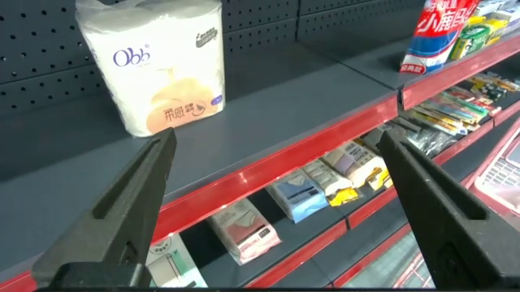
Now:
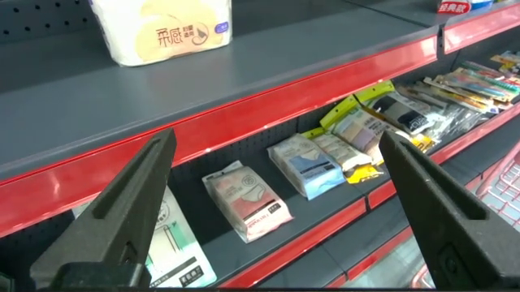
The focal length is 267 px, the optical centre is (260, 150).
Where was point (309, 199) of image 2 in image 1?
[296, 222]
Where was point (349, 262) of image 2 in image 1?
[335, 272]
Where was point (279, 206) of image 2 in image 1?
[268, 231]
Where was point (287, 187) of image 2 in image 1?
[277, 213]
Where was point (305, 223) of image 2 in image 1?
[293, 244]
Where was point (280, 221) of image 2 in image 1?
[270, 245]
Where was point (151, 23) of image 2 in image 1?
[159, 107]
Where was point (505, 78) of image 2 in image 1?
[475, 99]
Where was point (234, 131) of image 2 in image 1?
[229, 196]
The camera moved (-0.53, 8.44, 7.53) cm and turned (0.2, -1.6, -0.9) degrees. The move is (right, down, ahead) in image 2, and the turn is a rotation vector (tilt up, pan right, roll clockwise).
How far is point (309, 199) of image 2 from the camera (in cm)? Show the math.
Match in image 1: (296, 222)
Lens distortion: small
Corrected for the turn = (296, 222) rotated by (-0.2, 1.6, 0.9) degrees = (303, 224)
Disparity in y = 224 - 199 = 25 px
Pixels from centre = 224 - 150 = 74 px
Depth = (focal length * move down - pixels from centre * move ahead) / disparity = (267 * 8.44 - 74 * 7.53) / 25 = (2253.48 - 557.22) / 25 = 1696.26 / 25 = 67.9 cm
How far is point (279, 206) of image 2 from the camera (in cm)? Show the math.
Match in image 1: (268, 231)
Lens distortion: small
Corrected for the turn = (268, 231) rotated by (-0.2, 1.6, 0.9) degrees = (274, 232)
Disparity in y = 232 - 206 = 26 px
Pixels from centre = 232 - 150 = 82 px
Depth = (focal length * move down - pixels from centre * move ahead) / disparity = (267 * 8.44 - 82 * 7.53) / 26 = (2253.48 - 617.46) / 26 = 1636.02 / 26 = 62.9 cm
